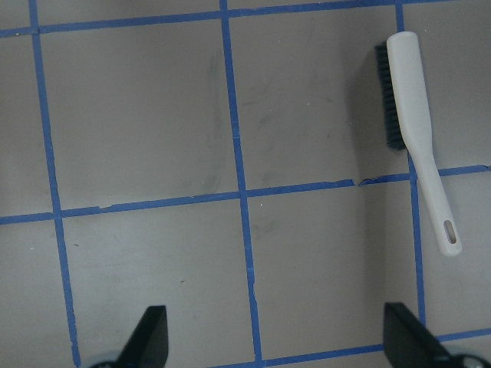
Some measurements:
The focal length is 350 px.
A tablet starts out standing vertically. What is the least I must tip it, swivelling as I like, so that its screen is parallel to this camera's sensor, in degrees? ~85 deg
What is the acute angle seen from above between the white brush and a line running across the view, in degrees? ~78 deg
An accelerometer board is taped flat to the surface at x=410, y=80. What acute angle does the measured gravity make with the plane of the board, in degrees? ~87 deg
